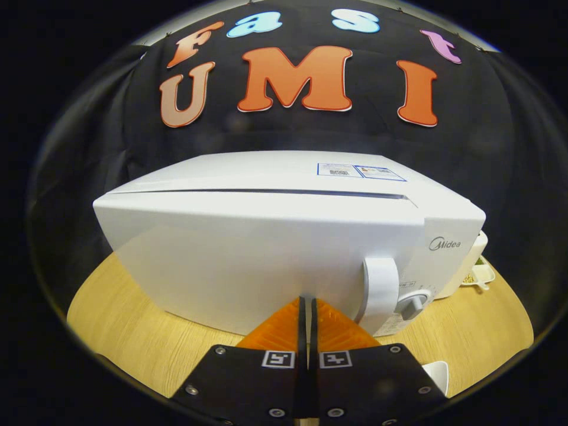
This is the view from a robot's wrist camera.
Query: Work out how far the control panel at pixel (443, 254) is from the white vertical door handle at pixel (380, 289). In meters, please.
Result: 0.067 meters.
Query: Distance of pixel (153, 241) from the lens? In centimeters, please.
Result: 14.2 centimeters.
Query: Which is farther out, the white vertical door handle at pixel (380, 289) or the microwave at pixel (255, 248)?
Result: The microwave.
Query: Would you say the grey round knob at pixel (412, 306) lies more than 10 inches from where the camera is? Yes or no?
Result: No.
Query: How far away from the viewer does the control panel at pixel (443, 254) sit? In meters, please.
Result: 0.108 meters.
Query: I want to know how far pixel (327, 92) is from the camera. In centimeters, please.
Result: 43.8 centimeters.
